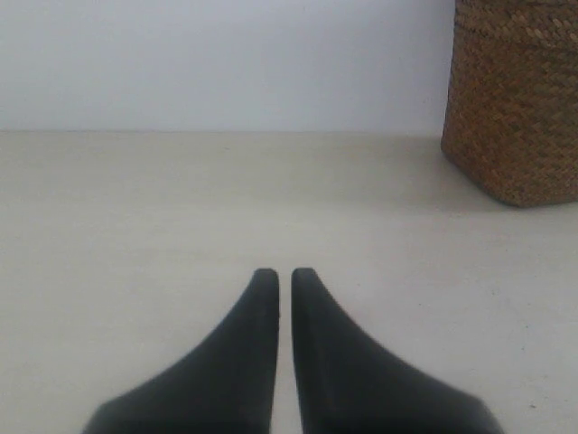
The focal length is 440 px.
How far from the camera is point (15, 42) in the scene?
60.9cm

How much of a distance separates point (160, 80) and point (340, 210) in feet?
1.091

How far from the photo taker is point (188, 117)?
660mm

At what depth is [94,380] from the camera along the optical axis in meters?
0.304

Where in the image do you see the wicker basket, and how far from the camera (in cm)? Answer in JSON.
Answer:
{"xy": [515, 100], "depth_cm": 43.2}

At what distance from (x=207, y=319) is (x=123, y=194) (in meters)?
0.224

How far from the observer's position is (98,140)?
25.08 inches

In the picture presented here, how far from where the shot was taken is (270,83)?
2.068ft

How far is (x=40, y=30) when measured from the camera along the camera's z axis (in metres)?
0.601

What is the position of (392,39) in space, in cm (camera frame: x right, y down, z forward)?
(14.1, -21.1, 60.0)

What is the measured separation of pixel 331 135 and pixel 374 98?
80 mm

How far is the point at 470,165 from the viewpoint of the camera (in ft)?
1.675

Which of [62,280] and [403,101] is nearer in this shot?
[62,280]

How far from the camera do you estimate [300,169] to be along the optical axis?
0.562 meters

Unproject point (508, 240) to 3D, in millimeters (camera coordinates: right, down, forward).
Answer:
(216, 43, 438)

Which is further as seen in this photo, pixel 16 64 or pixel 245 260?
pixel 16 64

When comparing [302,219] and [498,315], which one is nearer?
[498,315]

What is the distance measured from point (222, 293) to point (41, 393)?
14.2cm
